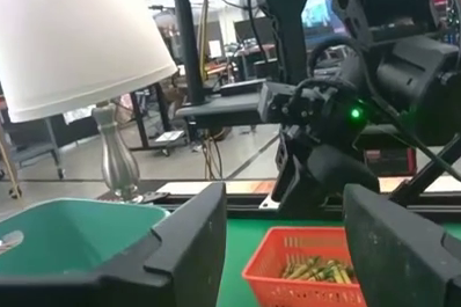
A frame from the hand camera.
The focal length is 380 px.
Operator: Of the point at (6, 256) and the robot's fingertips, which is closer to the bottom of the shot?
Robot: The point at (6, 256)
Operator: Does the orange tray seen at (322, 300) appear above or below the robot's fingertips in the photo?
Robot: Below
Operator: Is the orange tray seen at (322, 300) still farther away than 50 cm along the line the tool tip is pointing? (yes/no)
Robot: No
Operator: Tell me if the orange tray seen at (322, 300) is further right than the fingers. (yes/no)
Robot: Yes
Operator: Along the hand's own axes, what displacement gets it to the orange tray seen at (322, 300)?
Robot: Right 6.3 cm, then down 24.5 cm, then forward 21.6 cm
